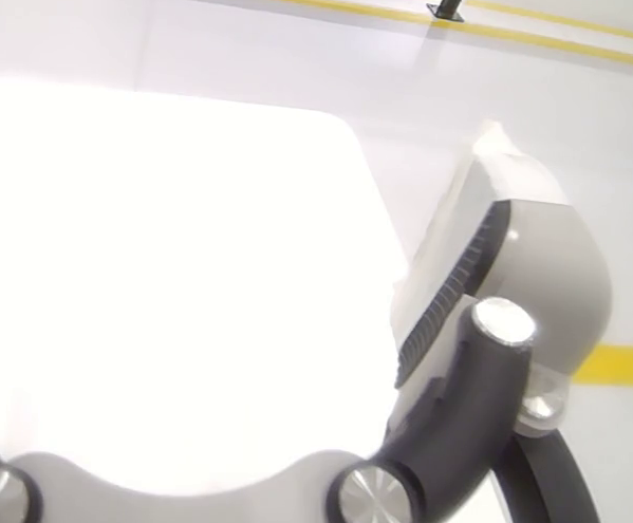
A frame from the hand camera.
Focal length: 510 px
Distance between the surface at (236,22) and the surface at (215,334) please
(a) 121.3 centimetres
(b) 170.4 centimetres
b
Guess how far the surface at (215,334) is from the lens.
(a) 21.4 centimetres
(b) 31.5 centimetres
b
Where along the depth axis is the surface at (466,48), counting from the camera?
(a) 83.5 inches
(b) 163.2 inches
a
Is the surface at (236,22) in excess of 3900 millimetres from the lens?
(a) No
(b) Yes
a
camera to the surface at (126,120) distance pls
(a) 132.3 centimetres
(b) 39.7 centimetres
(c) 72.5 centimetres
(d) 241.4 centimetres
b
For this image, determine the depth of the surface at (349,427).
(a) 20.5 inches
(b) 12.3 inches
b
